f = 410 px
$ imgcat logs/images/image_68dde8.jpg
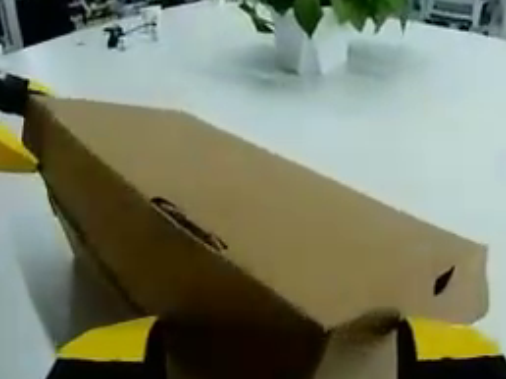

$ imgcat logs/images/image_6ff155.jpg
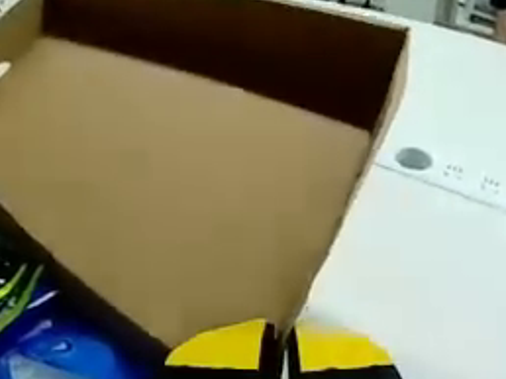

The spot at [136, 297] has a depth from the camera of 169 millimeters.
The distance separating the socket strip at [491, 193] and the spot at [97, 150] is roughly 350 millimeters.
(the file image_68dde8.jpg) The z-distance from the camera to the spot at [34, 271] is 352 millimeters.
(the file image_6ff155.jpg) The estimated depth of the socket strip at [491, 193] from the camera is 358 millimeters.
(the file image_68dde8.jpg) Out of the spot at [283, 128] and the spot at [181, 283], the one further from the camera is the spot at [283, 128].
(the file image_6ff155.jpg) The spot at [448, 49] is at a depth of 690 millimeters.
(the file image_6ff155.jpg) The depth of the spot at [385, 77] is 183 millimeters.
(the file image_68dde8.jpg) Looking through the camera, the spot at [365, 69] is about 738 millimeters away.
